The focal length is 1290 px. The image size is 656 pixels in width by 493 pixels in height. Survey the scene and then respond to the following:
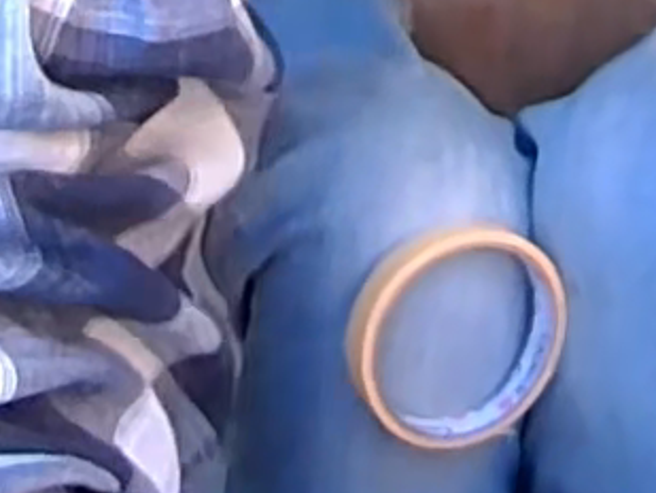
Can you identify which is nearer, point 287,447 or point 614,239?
point 614,239

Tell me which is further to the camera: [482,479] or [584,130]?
[482,479]

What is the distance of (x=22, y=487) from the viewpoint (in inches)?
12.07

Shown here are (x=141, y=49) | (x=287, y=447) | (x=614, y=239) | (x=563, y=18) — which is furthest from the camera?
(x=563, y=18)

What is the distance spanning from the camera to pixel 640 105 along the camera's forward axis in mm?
475

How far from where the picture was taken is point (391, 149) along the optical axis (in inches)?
19.21

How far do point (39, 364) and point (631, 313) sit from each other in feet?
0.771

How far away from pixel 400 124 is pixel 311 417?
12.1 cm

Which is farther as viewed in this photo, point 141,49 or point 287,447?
point 287,447

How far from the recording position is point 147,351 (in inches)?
16.86

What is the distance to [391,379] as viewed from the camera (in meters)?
0.491

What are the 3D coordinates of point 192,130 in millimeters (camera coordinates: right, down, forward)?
(-44, -37, 429)

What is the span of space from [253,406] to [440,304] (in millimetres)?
102

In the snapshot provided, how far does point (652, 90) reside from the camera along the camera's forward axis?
47.8cm

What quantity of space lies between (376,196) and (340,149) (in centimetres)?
2.3

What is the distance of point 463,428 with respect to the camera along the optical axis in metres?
0.505

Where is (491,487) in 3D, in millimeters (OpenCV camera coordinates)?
(72, 106, 560)

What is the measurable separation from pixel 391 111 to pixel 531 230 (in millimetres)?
74

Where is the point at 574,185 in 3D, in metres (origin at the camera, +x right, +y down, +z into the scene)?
(0.093, -0.023, 0.487)

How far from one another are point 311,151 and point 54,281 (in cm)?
17.9

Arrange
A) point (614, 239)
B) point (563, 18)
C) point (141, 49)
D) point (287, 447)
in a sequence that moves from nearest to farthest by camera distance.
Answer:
1. point (141, 49)
2. point (614, 239)
3. point (287, 447)
4. point (563, 18)

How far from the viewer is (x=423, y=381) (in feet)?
1.637

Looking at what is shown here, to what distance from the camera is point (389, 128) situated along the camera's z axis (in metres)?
0.491
